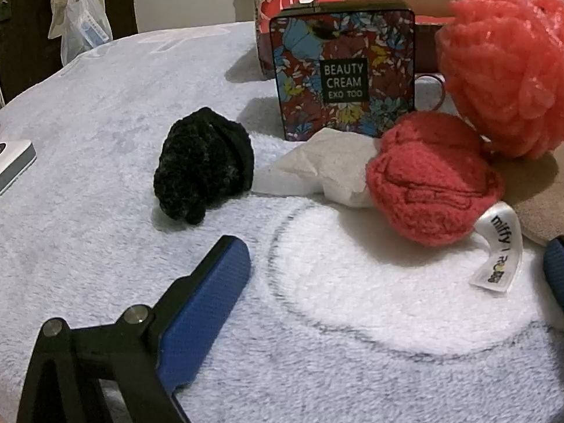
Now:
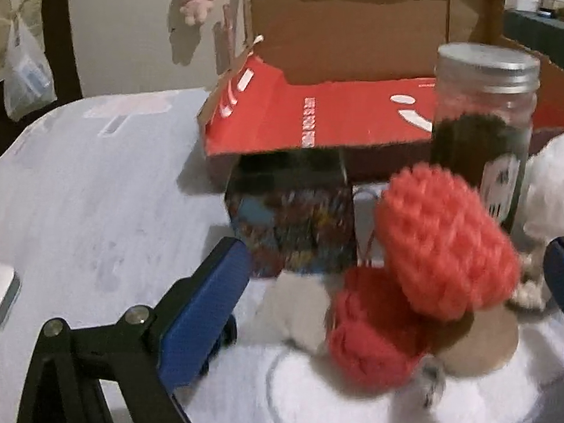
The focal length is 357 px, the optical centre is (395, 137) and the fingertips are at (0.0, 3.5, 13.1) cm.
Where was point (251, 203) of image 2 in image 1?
[298, 28]
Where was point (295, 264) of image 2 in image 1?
[341, 121]
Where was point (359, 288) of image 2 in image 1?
[414, 118]
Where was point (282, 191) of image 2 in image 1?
[334, 14]
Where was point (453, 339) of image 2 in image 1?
[533, 189]
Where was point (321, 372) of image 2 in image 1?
[351, 228]
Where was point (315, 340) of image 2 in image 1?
[351, 186]
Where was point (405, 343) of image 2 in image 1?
[471, 173]
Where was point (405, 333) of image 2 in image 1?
[472, 162]
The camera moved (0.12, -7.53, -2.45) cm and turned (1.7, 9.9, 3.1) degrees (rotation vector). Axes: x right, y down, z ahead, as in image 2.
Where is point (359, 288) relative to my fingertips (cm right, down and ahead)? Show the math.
Same point in image 1: (414, 118)
Lens distortion: small
Without the rotation = (414, 118) rotated by (-1.7, -9.9, -3.1) degrees = (351, 129)
Shift in y = 129 - 288 = -159 px
Pixels from centre = 129 - 137 = -8 px
Depth = (focal length * move down - pixels from centre * move ahead) / shift = (357 * (-7.53) - (-8) * (-2.45)) / (-159) = (-2688.21 - 19.6) / (-159) = -2707.81 / (-159) = 17.0 cm
Right of the camera: about -1.8 cm
Down from the camera: about 7.7 cm
Offset = (right, down, depth) - fingertips = (-1.8, 7.7, 17.0) - (0.0, 3.5, 13.1) = (-1.8, 4.2, 3.9) cm
Is that point where the fingertips would close? no
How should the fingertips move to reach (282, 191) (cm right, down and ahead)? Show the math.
Same point in image 1: (334, 14)
Lens distortion: small
Without the rotation = (334, 14) rotated by (-1.7, -9.9, -3.1) degrees = (262, 26)
Shift in y = 26 - 191 = -165 px
Pixels from centre = 26 - 137 = -111 px
Depth = (focal length * move down - pixels from centre * move ahead) / shift = (357 * (-7.53) - (-111) * (-2.45)) / (-165) = (-2688.21 - 271.95) / (-165) = -2960.16 / (-165) = 17.9 cm
Right of the camera: about -6.0 cm
Down from the camera: about 2.8 cm
Offset = (right, down, depth) - fingertips = (-6.0, 2.8, 17.9) - (0.0, 3.5, 13.1) = (-6.0, -0.7, 4.8) cm
Is that point where the fingertips would close? no
